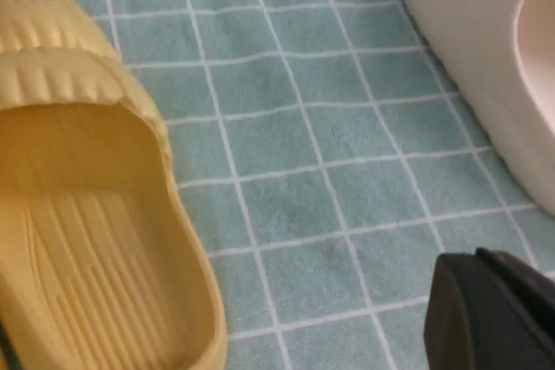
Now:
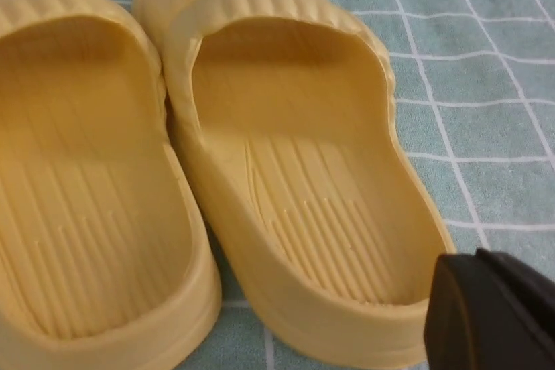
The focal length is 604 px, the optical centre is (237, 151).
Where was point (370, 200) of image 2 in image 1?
[150, 255]
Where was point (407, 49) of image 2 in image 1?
[195, 55]
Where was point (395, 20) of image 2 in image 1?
[184, 20]
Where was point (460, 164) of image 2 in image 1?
[242, 184]
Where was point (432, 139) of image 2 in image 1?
[217, 160]
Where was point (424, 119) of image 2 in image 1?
[210, 139]
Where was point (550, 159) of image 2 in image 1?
[321, 168]
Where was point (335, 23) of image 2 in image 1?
[93, 97]
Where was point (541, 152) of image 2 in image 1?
[314, 161]
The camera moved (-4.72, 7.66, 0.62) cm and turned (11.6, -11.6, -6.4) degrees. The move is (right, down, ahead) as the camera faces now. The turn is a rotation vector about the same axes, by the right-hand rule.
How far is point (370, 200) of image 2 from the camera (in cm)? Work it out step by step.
Same point in image 1: (150, 255)
Lens distortion: small
With the camera's turn undone = (150, 255) rotated by (-11.6, 11.6, 6.4) degrees = (253, 381)
Shift in y = 381 - 200 = 181 px
Pixels from centre = 381 - 151 = 230 px
Depth = (focal length · move down - pixels from centre · move ahead) / shift = (604 · 7.66 - 230 · 0.62) / 181 = (4626.64 - 142.6) / 181 = 4484.04 / 181 = 24.8 cm
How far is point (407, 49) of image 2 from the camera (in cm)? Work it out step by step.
Same point in image 1: (195, 55)
Lens distortion: small
With the camera's turn undone = (195, 55) rotated by (-11.6, 11.6, 6.4) degrees = (322, 181)
Shift in y = 181 - 49 = 132 px
Pixels from centre = 181 - 151 = 30 px
Depth = (focal length · move down - pixels from centre · move ahead) / shift = (604 · 7.66 - 30 · 0.62) / 132 = (4626.64 - 18.6) / 132 = 4608.04 / 132 = 34.9 cm
